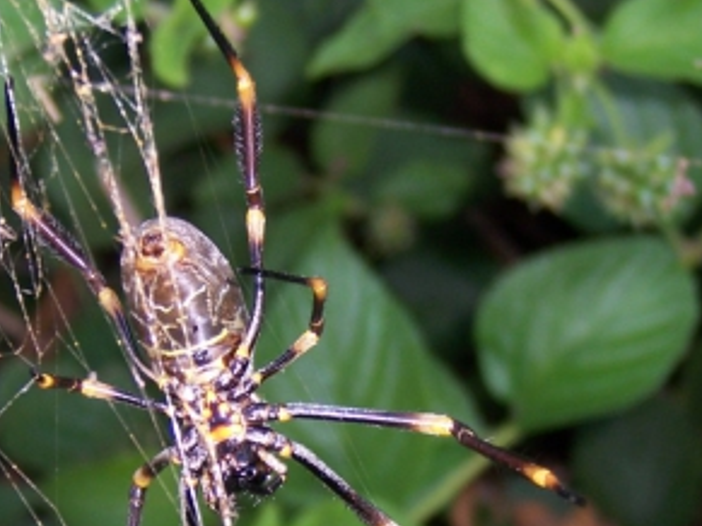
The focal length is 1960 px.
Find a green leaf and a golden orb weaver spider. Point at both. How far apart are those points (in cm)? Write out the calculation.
Green leaf: at (358, 370), depth: about 30.2 cm
Golden orb weaver spider: at (240, 421), depth: about 26.3 cm
Difference across the image: about 2.0 cm
Depth difference = 30.2 - 26.3 = 3.9 cm
Total distance = sqrt(difference across the image^2 + depth difference^2) = sqrt(2.0^2 + 3.9^2) = 4.4 cm
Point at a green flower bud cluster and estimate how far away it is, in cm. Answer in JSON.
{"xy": [609, 170], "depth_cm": 29.6}
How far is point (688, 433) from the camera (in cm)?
36.3
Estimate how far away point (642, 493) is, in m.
0.360
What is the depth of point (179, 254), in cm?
24.2
